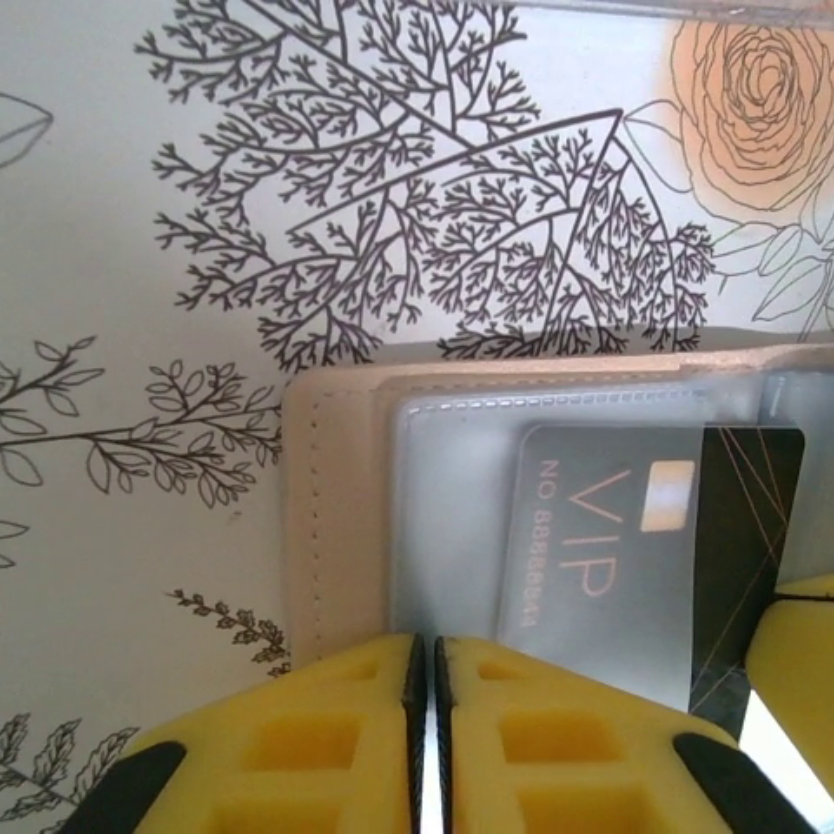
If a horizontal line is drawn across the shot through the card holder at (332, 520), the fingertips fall below it.
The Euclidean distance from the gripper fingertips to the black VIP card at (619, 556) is 3.3 cm.
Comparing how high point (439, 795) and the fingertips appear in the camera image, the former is lower.
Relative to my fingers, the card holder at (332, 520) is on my left.
